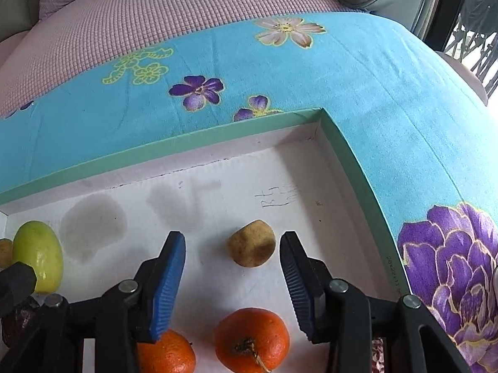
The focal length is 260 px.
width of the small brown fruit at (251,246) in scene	2.6 cm
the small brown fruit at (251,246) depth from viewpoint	12.4 cm
